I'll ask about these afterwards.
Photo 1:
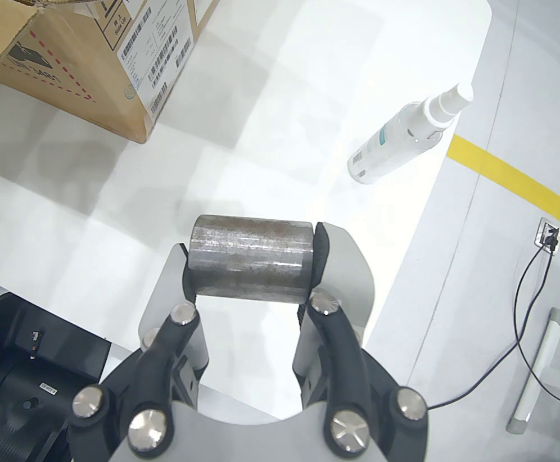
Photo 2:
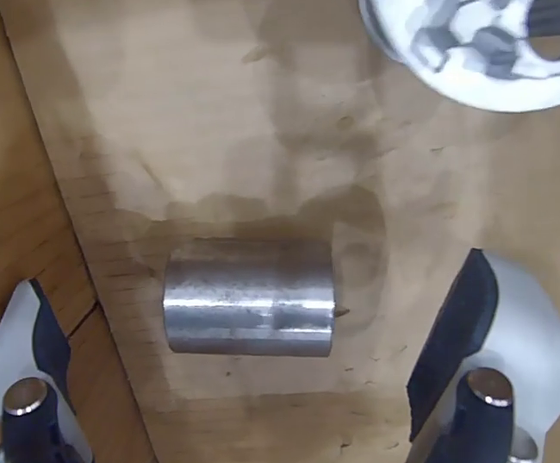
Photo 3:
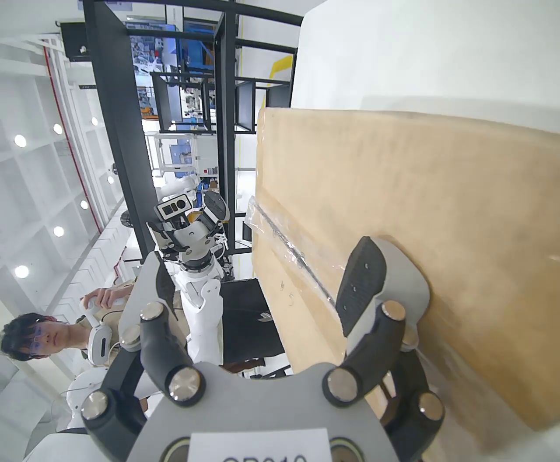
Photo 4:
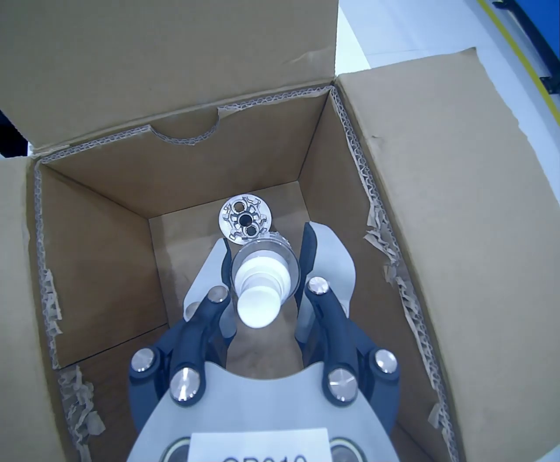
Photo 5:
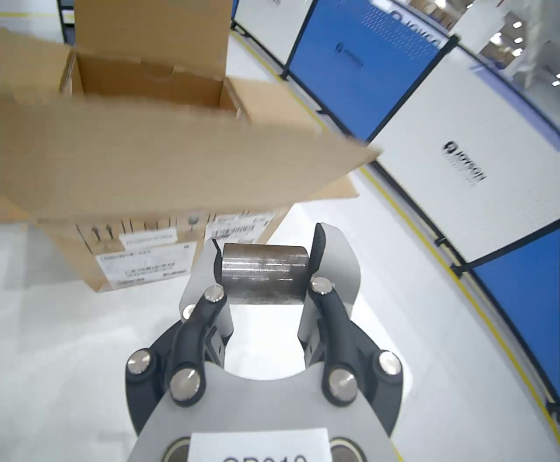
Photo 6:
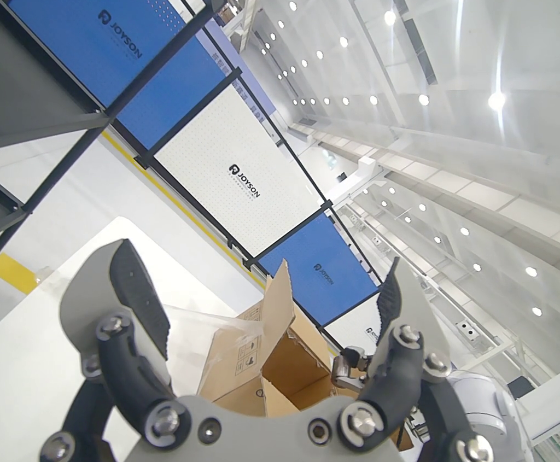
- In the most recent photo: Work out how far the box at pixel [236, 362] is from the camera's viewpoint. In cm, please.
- 46.5 cm
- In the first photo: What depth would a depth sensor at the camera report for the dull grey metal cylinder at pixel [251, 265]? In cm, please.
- 10.5 cm
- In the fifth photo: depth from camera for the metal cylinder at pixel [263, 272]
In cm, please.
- 10.9 cm
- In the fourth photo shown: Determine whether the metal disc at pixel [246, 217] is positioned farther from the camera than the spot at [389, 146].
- yes
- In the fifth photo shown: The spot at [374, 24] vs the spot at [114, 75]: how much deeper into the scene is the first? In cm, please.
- 144.5 cm
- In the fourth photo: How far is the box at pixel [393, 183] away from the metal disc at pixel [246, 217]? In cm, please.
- 14.9 cm
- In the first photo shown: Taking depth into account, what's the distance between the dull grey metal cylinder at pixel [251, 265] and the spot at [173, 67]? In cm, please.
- 25.9 cm
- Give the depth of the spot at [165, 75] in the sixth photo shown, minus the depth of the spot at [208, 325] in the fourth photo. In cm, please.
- 201.6 cm
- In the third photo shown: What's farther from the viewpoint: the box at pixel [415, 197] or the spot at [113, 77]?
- the spot at [113, 77]
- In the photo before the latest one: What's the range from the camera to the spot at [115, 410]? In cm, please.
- 22.2 cm
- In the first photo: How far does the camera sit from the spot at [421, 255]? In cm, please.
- 93.9 cm
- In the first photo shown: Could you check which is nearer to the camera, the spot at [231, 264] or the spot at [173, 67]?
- the spot at [231, 264]
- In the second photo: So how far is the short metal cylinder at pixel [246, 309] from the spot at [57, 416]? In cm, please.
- 5.6 cm
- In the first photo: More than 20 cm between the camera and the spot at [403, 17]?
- yes
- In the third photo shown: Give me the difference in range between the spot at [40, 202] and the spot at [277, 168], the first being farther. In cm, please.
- 386.1 cm
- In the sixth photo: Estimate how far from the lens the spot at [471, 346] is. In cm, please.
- 574.1 cm
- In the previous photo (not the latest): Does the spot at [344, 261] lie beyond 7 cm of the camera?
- yes
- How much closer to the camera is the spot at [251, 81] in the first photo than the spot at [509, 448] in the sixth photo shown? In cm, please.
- 7.0 cm
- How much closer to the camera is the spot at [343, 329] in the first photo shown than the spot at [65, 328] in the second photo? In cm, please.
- 6.4 cm
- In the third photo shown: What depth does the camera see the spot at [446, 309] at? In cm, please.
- 7.6 cm
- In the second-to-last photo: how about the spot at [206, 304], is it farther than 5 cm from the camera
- yes
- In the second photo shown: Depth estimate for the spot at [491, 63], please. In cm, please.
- 7.4 cm
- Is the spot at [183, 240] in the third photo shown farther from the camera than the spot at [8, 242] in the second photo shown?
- yes
